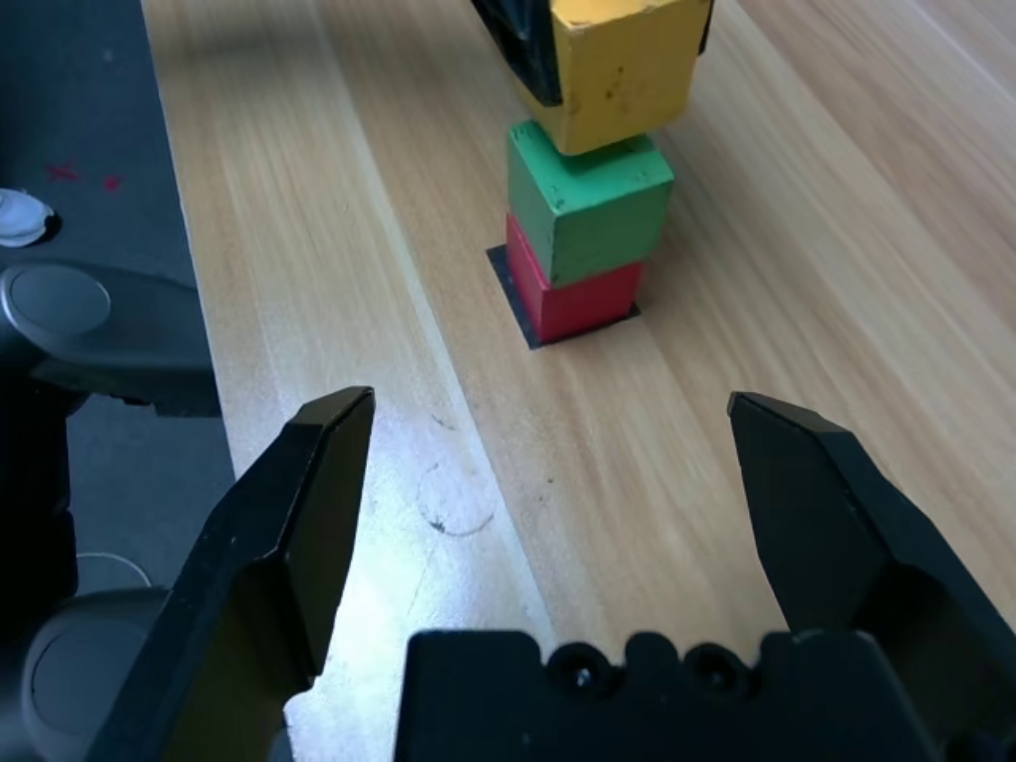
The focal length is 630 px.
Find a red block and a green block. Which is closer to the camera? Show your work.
Red block: at (597, 300), depth: about 23.9 cm
Green block: at (591, 210), depth: about 19.2 cm
Compare the depths: 19.2 < 23.9
Closer: green block
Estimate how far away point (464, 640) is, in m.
0.063
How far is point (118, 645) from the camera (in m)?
0.307
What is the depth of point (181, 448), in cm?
103.1
